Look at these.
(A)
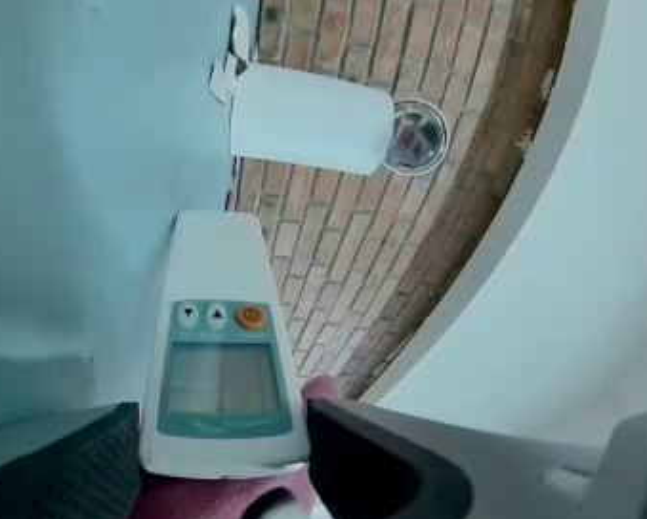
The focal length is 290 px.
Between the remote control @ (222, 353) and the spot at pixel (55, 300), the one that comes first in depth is the spot at pixel (55, 300).
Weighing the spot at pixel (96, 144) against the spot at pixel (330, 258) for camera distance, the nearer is the spot at pixel (96, 144).
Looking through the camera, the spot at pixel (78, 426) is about 5 centimeters away.
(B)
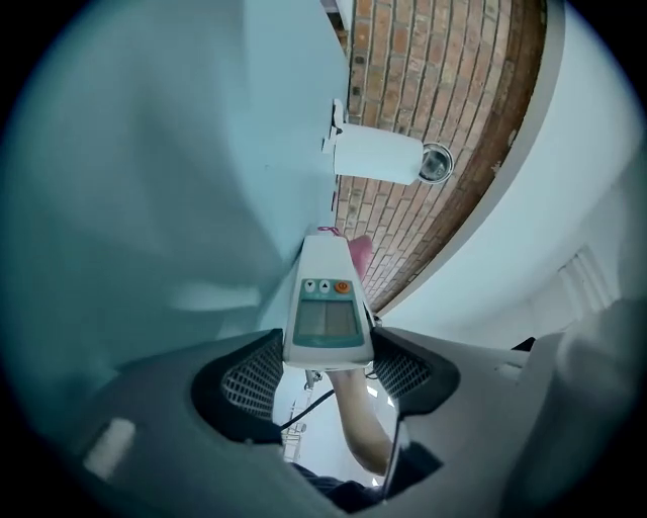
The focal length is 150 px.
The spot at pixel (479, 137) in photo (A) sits 67 centimeters from the camera.
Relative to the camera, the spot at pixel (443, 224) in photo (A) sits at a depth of 80 centimeters.
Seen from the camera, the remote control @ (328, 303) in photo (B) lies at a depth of 10 centimeters.
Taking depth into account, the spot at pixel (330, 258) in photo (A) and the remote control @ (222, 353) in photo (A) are 73 centimeters apart.
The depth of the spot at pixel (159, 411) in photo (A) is 7 centimeters.
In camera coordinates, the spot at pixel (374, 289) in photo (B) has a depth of 136 centimeters.
